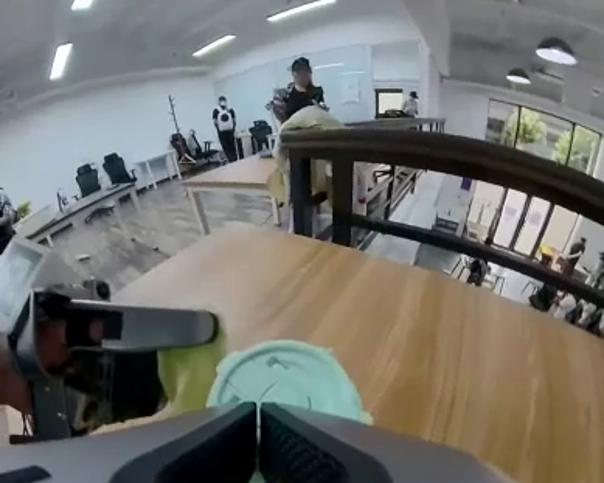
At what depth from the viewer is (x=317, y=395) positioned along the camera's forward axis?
12.1cm

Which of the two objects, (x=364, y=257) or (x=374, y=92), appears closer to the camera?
(x=364, y=257)

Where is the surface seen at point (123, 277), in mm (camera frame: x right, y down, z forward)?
(-1730, 288, 1859)

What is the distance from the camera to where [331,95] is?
4.278 m

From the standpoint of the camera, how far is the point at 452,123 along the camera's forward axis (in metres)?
4.667

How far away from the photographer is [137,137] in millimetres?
4396

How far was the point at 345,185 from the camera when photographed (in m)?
0.643

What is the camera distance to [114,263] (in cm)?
211.8

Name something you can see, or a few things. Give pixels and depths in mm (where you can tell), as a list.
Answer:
- lid (286, 375): 129 mm
- cloth (187, 371): 122 mm
- dark railing (559, 190)

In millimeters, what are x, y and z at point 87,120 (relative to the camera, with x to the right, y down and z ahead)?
(-4143, -2748, 3459)

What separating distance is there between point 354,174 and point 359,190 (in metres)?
0.075

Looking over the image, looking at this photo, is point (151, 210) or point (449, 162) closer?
point (449, 162)

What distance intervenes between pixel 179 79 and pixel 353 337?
680.9cm

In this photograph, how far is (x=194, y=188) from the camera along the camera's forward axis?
1.431 metres

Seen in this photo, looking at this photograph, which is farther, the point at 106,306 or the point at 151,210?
the point at 151,210

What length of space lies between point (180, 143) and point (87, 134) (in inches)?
81.58

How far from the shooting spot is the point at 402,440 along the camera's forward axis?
0.203 feet

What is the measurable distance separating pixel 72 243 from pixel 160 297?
422.2 centimetres
